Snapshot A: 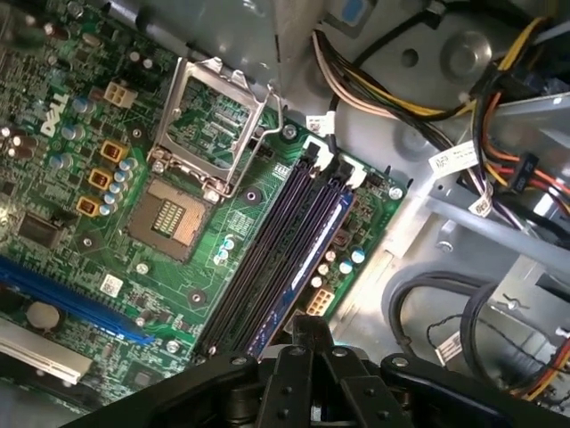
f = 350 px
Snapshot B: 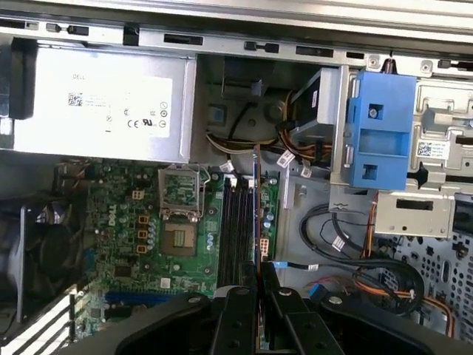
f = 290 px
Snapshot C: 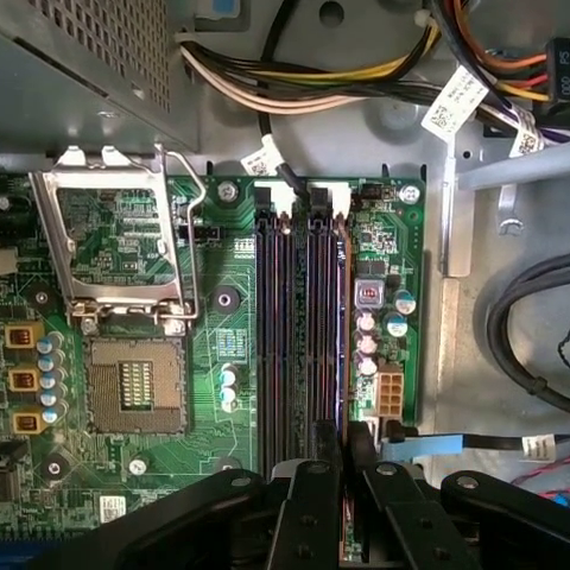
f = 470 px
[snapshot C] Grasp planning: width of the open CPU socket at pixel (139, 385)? 1.6 inches
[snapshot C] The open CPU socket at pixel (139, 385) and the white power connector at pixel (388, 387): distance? 4.1 inches
